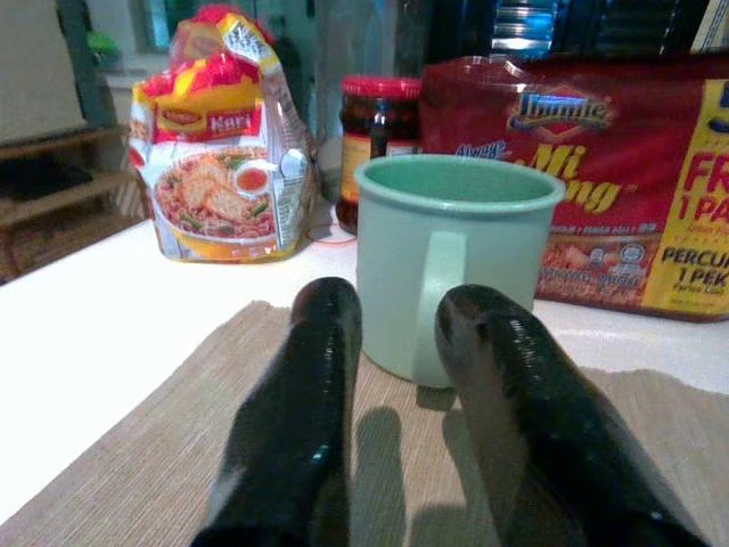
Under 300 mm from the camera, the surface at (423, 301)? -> Yes.
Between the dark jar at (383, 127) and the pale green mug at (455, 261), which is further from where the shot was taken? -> The dark jar.
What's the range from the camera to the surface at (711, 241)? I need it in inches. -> 8.7 in.
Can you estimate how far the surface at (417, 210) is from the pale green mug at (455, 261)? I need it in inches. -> 0.9 in.
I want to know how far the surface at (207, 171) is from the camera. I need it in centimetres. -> 27.0 cm.
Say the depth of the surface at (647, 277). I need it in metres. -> 0.235 m.
